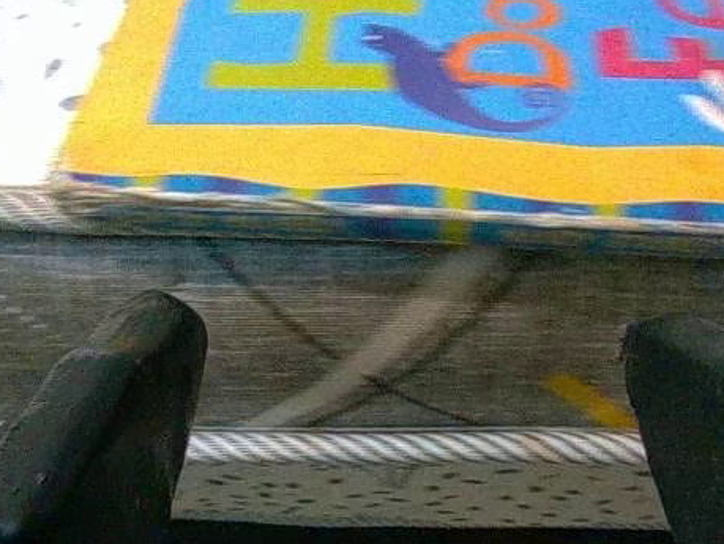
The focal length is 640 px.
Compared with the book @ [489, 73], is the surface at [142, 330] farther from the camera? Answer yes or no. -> No.
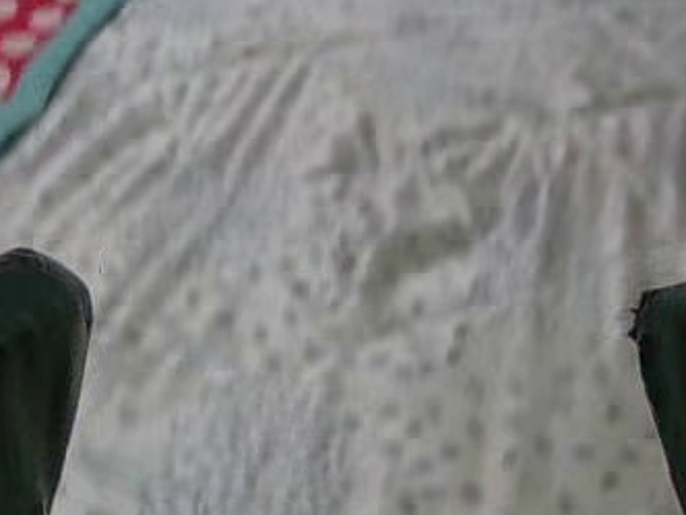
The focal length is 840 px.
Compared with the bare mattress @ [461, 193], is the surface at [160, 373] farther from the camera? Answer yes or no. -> No.
